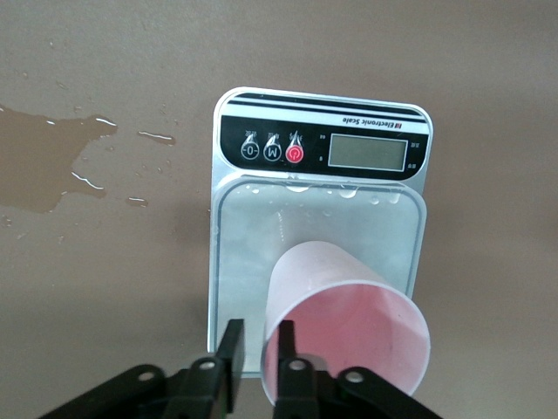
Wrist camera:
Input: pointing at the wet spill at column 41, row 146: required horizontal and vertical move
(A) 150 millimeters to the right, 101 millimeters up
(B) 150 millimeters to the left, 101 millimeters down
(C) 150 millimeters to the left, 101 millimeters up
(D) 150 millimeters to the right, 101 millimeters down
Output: (C)
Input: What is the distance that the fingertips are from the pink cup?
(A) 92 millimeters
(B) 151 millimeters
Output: (A)
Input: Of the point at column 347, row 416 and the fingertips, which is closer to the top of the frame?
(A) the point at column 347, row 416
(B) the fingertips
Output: (B)
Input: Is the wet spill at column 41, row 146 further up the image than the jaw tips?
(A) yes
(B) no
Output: (A)
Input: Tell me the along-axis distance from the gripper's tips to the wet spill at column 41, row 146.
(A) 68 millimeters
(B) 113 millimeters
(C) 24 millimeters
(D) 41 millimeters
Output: (A)
